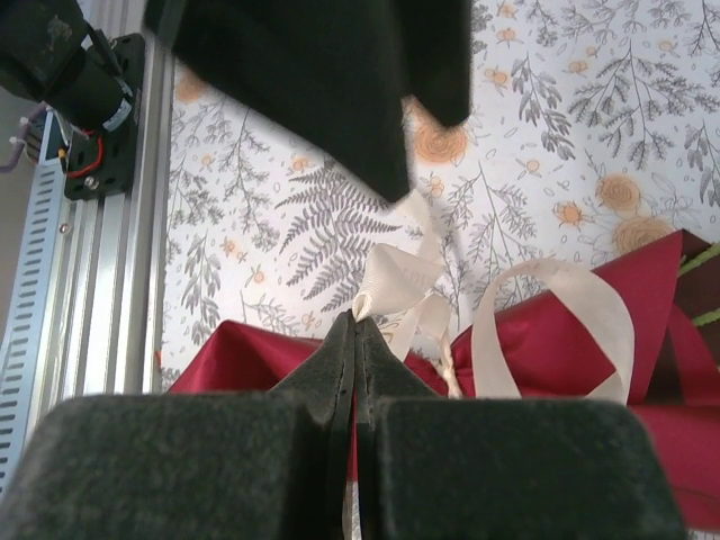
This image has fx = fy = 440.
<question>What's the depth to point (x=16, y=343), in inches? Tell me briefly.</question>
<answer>Point (x=16, y=343) is at a depth of 15.6in.</answer>
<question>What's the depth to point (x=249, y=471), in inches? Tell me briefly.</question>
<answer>Point (x=249, y=471) is at a depth of 1.2in.</answer>
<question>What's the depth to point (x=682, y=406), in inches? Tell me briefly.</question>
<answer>Point (x=682, y=406) is at a depth of 8.8in.</answer>
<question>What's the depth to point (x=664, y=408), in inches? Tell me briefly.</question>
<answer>Point (x=664, y=408) is at a depth of 8.7in.</answer>
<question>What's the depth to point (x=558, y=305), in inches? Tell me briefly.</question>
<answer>Point (x=558, y=305) is at a depth of 10.5in.</answer>
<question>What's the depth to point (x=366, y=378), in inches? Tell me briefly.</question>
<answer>Point (x=366, y=378) is at a depth of 3.6in.</answer>
